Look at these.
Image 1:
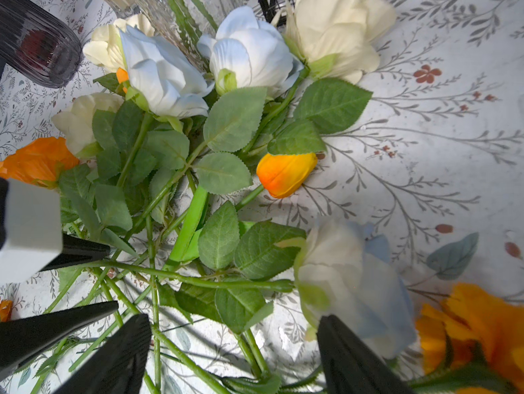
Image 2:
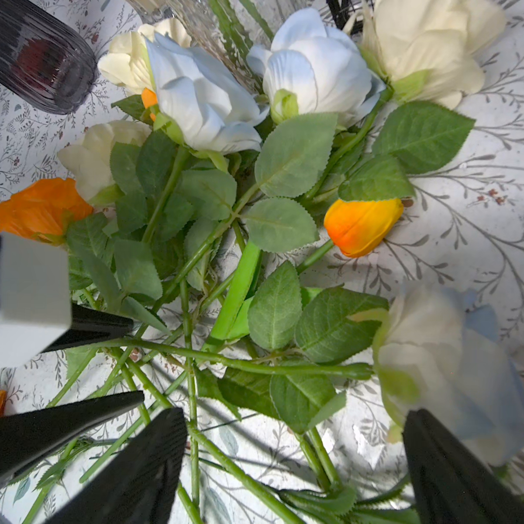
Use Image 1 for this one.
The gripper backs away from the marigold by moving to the right.
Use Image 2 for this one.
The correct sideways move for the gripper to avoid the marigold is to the right.
